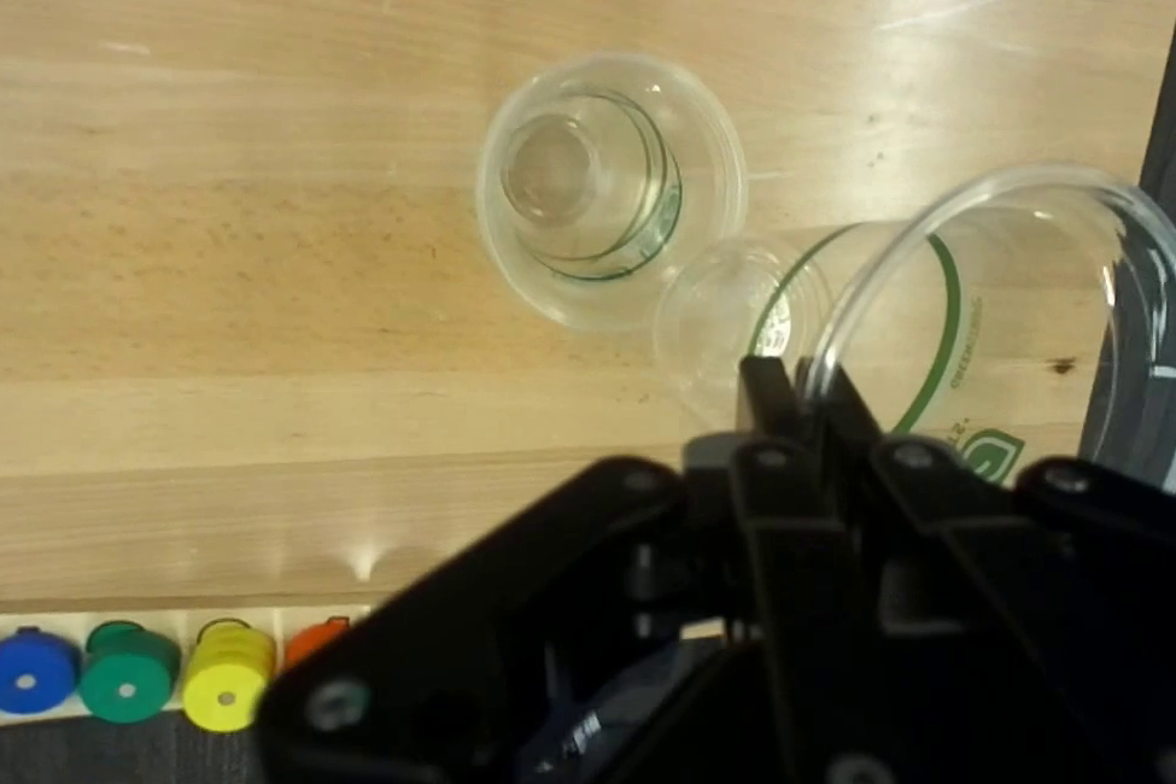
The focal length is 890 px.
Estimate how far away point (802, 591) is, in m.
0.09
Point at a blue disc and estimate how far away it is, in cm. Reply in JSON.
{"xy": [27, 673], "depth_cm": 38.2}
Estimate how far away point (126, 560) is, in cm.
40.3
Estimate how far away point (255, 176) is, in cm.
37.1
